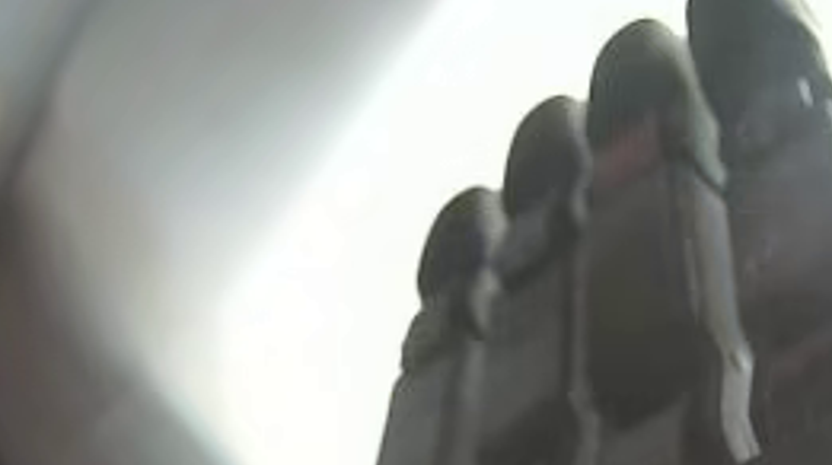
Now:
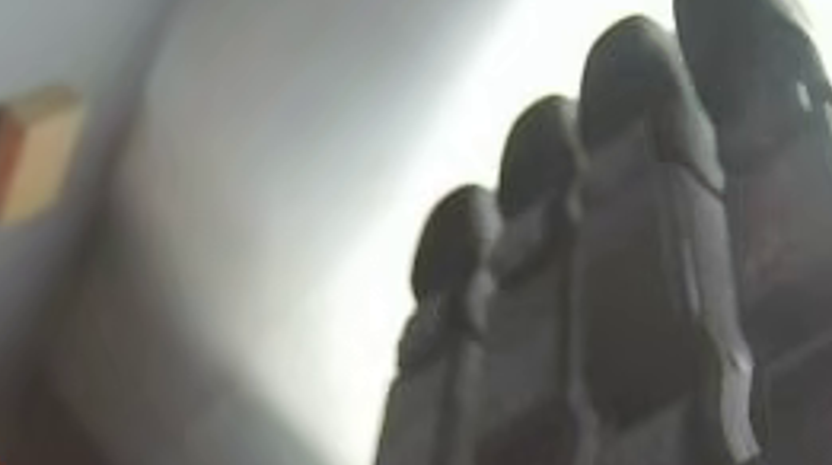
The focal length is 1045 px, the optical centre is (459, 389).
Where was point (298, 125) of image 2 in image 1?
[211, 138]
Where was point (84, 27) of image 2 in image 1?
out of view
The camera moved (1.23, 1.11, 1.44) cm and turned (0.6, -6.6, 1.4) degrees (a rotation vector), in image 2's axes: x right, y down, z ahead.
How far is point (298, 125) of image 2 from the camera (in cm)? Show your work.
In image 1: (211, 138)
Lens distortion: small
Without the rotation = (211, 138) rotated by (-0.6, 6.6, -1.4) degrees = (330, 159)
Parallax in y = 159 - 125 = 34 px
Pixels from centre = 159 - 389 = -230 px
Depth = (focal length · move down - pixels from centre · move ahead) / parallax = (1045 · 1.11 - (-230) · 1.44) / 34 = (1159.95 - (-331.2)) / 34 = 1491.15 / 34 = 43.9 cm
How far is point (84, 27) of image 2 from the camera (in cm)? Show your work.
In image 1: out of view, so can't triangulate
Depth by eye ≈ 38.9 cm
